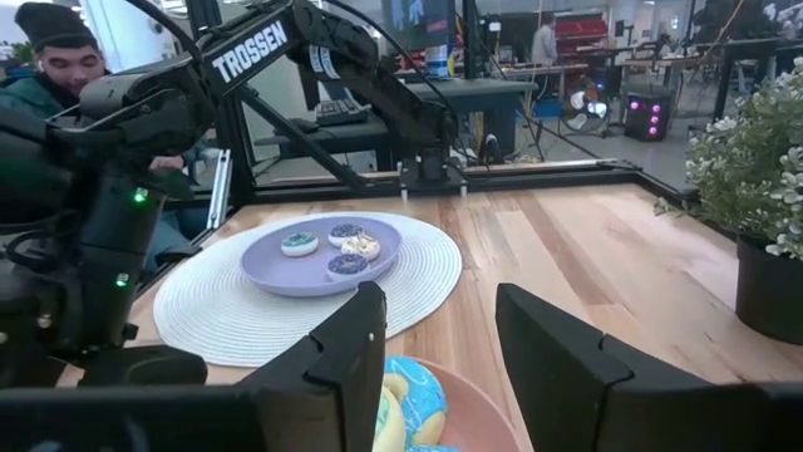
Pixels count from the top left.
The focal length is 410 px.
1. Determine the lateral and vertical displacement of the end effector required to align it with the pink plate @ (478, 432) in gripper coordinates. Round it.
4 centimetres right; 15 centimetres down
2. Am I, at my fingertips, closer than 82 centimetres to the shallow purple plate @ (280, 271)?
yes
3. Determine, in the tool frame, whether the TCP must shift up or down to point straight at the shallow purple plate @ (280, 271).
down
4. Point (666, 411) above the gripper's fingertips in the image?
no
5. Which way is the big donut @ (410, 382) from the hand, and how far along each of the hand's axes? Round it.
1 centimetre left; 13 centimetres down; 12 centimetres forward
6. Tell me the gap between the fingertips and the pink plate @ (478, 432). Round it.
19 centimetres
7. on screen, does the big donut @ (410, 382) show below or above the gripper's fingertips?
below
